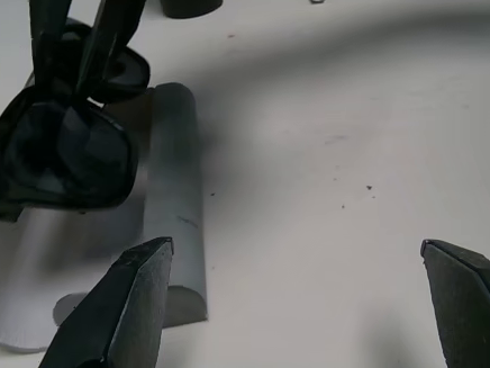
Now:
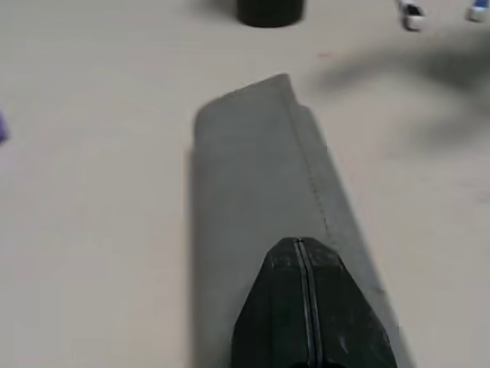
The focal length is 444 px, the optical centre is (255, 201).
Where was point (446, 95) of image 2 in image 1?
[328, 57]
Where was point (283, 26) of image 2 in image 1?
[204, 14]
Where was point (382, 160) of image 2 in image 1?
[255, 120]
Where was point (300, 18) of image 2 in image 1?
[220, 6]
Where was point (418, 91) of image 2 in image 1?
[305, 57]
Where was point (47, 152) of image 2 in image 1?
out of view
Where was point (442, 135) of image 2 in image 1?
[313, 93]
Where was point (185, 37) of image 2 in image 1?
hidden
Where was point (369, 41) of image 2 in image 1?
[275, 17]
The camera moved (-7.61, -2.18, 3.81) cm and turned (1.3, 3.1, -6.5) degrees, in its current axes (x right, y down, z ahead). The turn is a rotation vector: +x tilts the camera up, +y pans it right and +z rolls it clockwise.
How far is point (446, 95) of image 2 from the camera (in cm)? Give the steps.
Same point in image 1: (328, 57)
Lens distortion: small
With the camera's turn undone = (328, 57) rotated by (-1.3, -3.1, 6.5) degrees = (318, 77)
Parallax in x = 318 - 446 = -128 px
Pixels from centre = 318 - 255 = 63 px
Depth = (focal length · move right - pixels from centre · move ahead) / parallax = (444 · (-7.61) - 63 · 3.81) / (-128) = (-3378.84 - 240.03) / (-128) = -3618.87 / (-128) = 28.3 cm
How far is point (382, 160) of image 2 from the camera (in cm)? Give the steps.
Same point in image 1: (255, 120)
Lens distortion: small
With the camera's turn undone = (255, 120) rotated by (-1.3, -3.1, 6.5) degrees = (240, 129)
Parallax in x = 240 - 382 = -142 px
Pixels from centre = 240 - 255 = -15 px
Depth = (focal length · move right - pixels from centre · move ahead) / parallax = (444 · (-7.61) - (-15) · 3.81) / (-142) = (-3378.84 - (-57.15)) / (-142) = -3321.69 / (-142) = 23.4 cm
